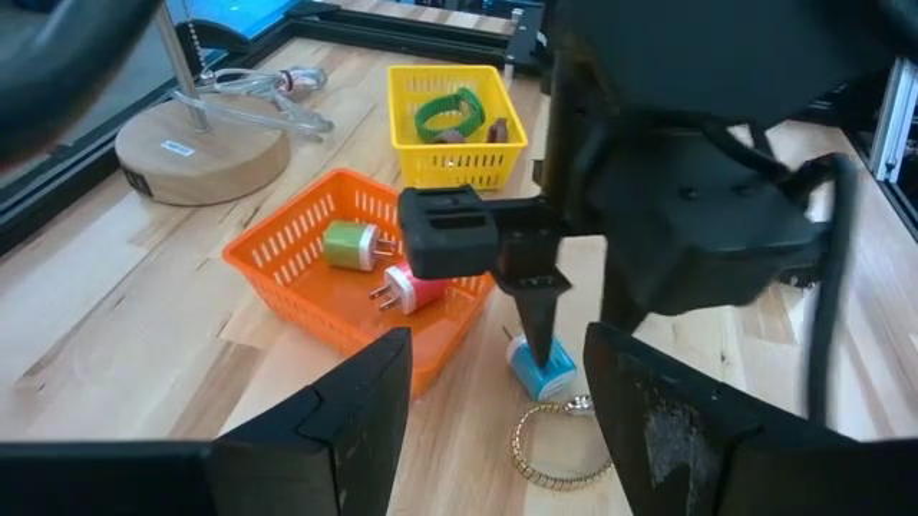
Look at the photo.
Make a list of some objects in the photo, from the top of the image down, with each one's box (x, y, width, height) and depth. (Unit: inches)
1. white power cord: [171, 67, 163, 75], 19.8 in
2. green bracelet: [415, 87, 71, 56], 17.7 in
3. round wooden lamp base: [115, 97, 176, 109], 15.2 in
4. orange plastic basket: [224, 169, 269, 227], 12.5 in
5. gold bracelet: [511, 396, 101, 94], 11.3 in

